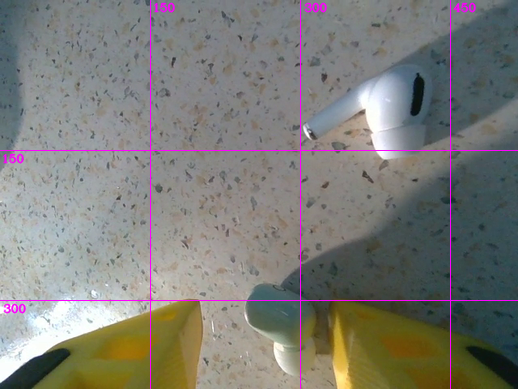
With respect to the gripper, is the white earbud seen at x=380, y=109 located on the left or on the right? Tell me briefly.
Right, that's it.

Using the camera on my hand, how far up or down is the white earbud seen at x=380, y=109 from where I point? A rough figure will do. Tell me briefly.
Target offset 6 centimeters up.

